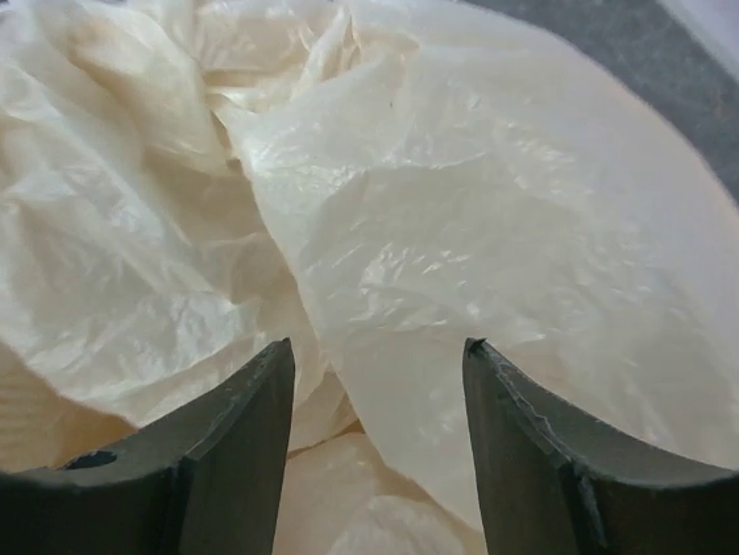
How far back from the lens is the spot at pixel (348, 289)? Round it.
I'd estimate 6 inches.
How much distance separates the camera from the bag @ (422, 168)? Round it. If something is missing from the image, reply "can't see it".
Approximately 6 inches.
Going by depth from the camera, is the spot at pixel (540, 498) the nearer one relative to the spot at pixel (481, 53)? Yes or no?
yes
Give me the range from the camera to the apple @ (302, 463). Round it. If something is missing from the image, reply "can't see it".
can't see it
